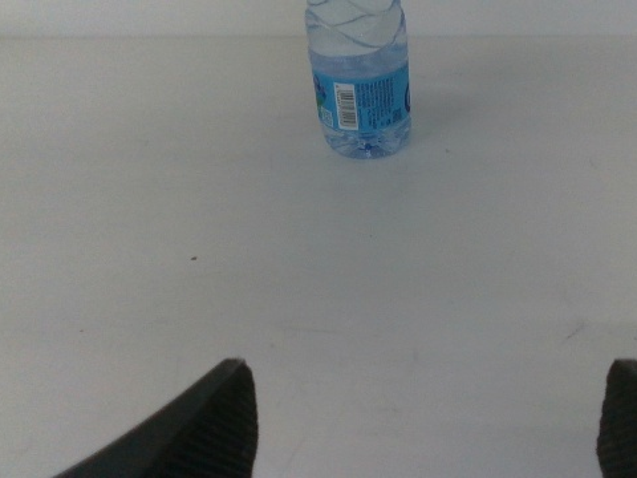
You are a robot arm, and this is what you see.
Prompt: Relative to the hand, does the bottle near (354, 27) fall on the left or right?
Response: left

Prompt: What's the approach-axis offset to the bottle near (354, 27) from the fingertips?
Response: roughly 0.289 meters

